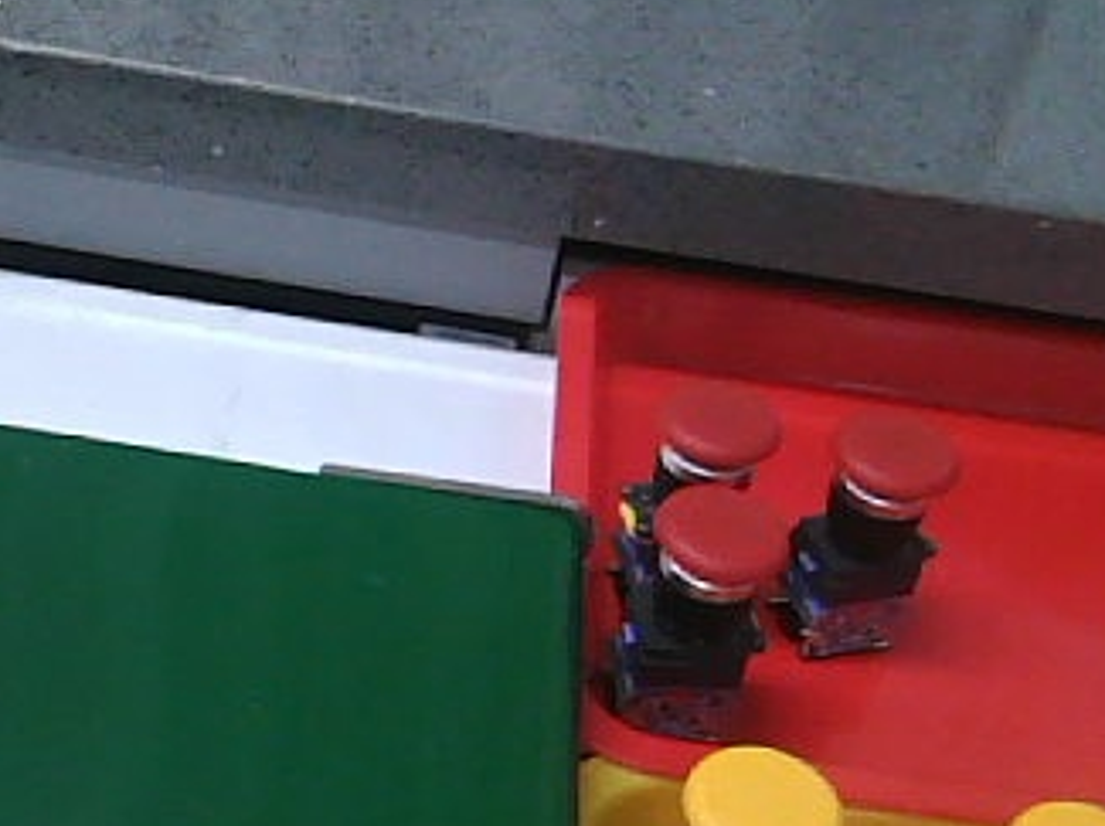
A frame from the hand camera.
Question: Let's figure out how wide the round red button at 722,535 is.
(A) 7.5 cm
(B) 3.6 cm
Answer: (B) 3.6 cm

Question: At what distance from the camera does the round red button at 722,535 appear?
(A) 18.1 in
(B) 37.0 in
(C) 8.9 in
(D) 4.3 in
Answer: (A) 18.1 in

